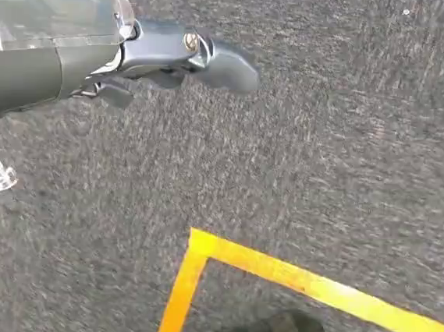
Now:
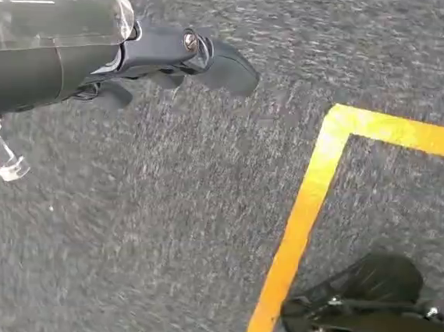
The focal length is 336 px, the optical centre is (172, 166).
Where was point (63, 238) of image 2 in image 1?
[16, 238]
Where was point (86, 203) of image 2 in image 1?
[47, 209]
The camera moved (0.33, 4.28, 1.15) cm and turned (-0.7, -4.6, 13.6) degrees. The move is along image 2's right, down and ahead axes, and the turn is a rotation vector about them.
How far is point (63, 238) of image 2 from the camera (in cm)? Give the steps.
Match in image 1: (16, 238)
Lens distortion: small
Corrected for the turn = (16, 238) rotated by (0.7, 4.6, -13.6) degrees = (68, 262)
Disparity in y = 262 - 238 = 24 px
Pixels from centre = 262 - 166 = 96 px
Depth = (focal length * move down - pixels from centre * move ahead) / disparity = (336 * 4.28 - 96 * 1.15) / 24 = (1438.08 - 110.4) / 24 = 1327.68 / 24 = 55.3 cm
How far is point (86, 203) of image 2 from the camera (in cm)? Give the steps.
Match in image 1: (47, 209)
Lens distortion: small
Corrected for the turn = (47, 209) rotated by (0.7, 4.6, -13.6) degrees = (89, 228)
Disparity in y = 228 - 203 = 25 px
Pixels from centre = 228 - 166 = 62 px
Depth = (focal length * move down - pixels from centre * move ahead) / disparity = (336 * 4.28 - 62 * 1.15) / 25 = (1438.08 - 71.3) / 25 = 1366.78 / 25 = 54.7 cm
